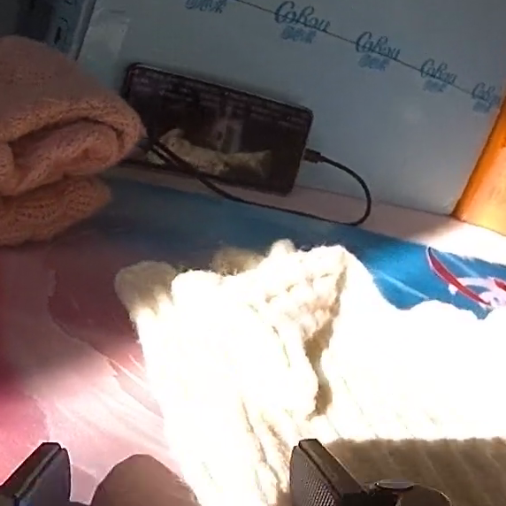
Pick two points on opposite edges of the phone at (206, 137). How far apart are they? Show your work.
Physical size: about 6.6 cm
Opposite edges: (198, 170), (222, 84)
Apparent size = sqrt((222 - 198)^2 + (170 - 84)^2) = 89 px
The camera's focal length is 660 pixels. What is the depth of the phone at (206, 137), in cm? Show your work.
Depth = focal length * physical size / apparent size = 660 * 6.6 / 89 = 48.9 cm
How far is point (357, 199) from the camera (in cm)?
59.0
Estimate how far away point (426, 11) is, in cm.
51.8
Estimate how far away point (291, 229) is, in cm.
44.0
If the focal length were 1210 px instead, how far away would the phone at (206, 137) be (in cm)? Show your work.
Depth = focal length * physical size / apparent size = 1210 * 6.6 / 89 = 89.7 cm
